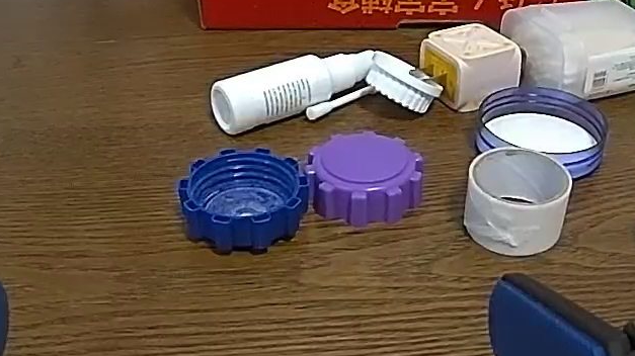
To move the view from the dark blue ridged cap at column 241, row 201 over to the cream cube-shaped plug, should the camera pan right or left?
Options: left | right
right
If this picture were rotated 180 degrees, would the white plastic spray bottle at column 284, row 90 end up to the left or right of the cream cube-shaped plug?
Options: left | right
right
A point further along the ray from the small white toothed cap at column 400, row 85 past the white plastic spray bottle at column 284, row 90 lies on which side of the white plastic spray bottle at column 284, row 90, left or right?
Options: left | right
left
